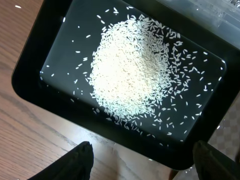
1. left or right of the gripper, the black tray @ <29, 76>?
For the black tray @ <29, 76>, it's left.
2. How far must you still advance to be level with the black tray @ <29, 76>?
Estimated 143 millimeters.
